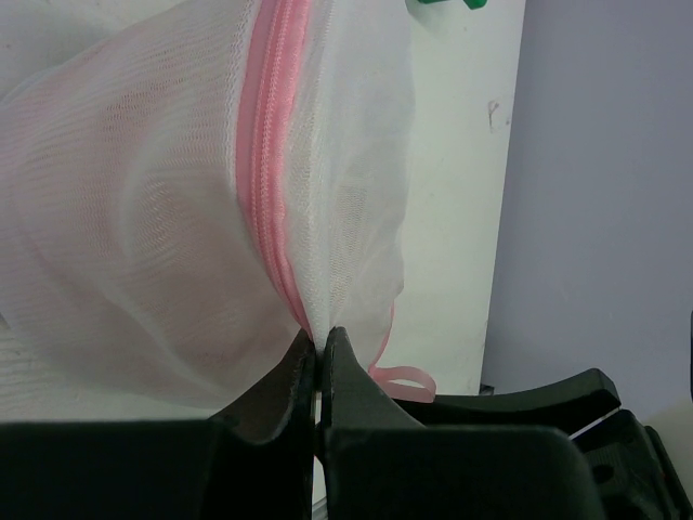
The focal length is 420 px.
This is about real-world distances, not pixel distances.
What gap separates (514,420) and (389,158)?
12.7 centimetres

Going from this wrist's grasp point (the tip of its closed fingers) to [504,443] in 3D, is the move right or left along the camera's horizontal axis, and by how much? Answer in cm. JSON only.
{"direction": "right", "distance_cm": 2.0}

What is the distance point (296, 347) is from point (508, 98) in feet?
2.15

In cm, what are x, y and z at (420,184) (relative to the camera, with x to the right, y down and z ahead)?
(7.3, -8.5, 45.9)

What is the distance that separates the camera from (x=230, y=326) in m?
0.14

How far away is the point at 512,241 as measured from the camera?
721 mm

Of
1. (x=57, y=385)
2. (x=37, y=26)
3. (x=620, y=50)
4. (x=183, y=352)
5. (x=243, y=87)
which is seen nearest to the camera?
(x=243, y=87)

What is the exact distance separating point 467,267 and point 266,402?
0.54 m

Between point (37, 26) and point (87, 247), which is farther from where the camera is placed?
point (37, 26)

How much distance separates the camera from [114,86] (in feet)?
0.41

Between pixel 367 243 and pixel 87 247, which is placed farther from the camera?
pixel 367 243

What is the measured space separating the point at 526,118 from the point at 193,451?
786 millimetres

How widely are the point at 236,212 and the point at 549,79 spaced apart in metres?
0.74

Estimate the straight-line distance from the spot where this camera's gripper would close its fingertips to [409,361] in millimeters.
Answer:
357

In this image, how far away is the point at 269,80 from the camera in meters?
0.10

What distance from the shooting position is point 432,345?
1.734 feet

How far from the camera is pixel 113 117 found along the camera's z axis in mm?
125

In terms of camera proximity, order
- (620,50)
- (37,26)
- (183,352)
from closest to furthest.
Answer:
1. (183,352)
2. (37,26)
3. (620,50)

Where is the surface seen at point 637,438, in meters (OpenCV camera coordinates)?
(0.104, 0.064, 0.152)

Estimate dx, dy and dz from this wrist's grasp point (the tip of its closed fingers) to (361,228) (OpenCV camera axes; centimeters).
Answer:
(1.1, -4.0, 3.5)

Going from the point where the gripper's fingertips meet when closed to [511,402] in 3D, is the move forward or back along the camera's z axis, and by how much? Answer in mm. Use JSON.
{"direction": "forward", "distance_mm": 38}

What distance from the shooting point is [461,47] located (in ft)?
1.65

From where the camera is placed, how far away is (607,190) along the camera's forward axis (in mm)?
641

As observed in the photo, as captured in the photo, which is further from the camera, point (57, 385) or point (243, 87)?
point (57, 385)

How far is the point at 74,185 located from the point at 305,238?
0.08m

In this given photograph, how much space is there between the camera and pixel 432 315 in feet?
1.70

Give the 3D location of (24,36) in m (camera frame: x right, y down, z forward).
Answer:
(-0.138, -0.095, 0.175)
